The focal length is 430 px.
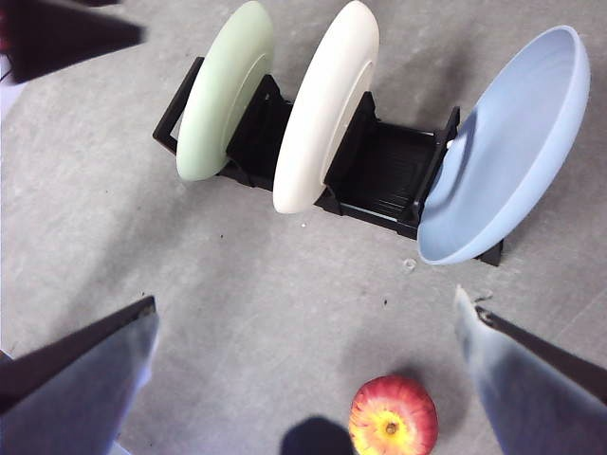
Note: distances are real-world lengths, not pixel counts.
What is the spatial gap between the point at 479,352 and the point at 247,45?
37.0 cm

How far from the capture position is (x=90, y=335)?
0.099 meters

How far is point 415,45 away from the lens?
51.9 cm

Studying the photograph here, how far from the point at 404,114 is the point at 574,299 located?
257 millimetres

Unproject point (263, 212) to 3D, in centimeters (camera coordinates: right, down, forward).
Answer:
(-5.7, -1.6, 50.9)

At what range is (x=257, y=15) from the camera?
1.355 ft

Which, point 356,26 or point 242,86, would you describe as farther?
point 242,86

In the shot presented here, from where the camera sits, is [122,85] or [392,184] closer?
[392,184]

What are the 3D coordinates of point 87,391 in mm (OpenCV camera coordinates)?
(-47, 35, 90)

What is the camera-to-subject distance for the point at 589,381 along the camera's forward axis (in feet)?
0.278

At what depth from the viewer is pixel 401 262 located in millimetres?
431

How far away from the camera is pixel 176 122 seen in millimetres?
564

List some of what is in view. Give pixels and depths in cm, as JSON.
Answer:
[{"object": "apple", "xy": [393, 417], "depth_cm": 32.9}, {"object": "rack", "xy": [385, 171], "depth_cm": 46.4}]

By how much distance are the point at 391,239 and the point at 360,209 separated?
0.146 feet

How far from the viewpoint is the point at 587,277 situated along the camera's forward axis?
0.369 m

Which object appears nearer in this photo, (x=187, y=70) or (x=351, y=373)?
(x=351, y=373)

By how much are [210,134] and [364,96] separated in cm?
15.5

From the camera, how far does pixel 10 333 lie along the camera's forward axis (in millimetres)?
582
